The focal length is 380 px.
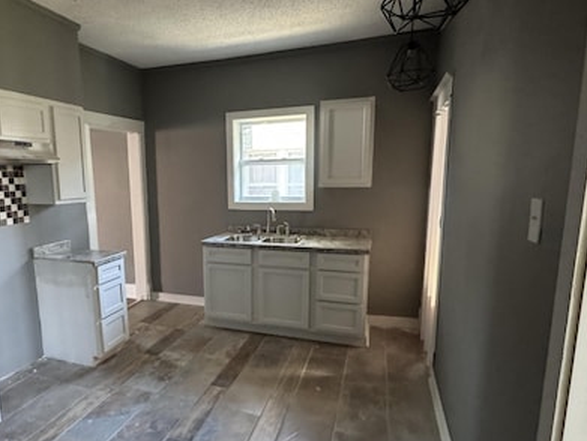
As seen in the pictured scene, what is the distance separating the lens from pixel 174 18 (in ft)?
9.66

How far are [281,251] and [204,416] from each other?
1588mm

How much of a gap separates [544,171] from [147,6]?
8.92 feet

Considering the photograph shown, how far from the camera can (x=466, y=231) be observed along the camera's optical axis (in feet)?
6.76

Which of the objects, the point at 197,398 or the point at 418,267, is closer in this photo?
the point at 197,398

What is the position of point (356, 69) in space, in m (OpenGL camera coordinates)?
(0.54, 1.41, -3.83)

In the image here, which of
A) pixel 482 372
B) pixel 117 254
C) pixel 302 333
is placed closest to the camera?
pixel 482 372

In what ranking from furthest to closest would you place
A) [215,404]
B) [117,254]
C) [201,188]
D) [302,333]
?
[201,188]
[302,333]
[117,254]
[215,404]

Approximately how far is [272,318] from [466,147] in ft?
7.14

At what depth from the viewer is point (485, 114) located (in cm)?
181

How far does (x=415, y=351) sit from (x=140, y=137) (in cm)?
355

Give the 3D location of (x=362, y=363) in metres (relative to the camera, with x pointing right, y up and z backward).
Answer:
(0.52, -1.15, -3.12)

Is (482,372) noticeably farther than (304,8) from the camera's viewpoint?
No

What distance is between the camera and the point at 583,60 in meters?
0.93

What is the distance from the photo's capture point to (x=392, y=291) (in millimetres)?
3967

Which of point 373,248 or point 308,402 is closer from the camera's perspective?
point 308,402

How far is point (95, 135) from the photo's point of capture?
4476mm

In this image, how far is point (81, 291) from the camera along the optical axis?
2684mm

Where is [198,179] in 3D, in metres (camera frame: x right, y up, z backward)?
(-1.11, 0.46, -4.24)

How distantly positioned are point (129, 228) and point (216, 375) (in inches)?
101

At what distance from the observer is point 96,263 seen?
8.79 ft

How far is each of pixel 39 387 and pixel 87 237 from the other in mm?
1332

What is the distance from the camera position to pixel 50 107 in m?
2.68
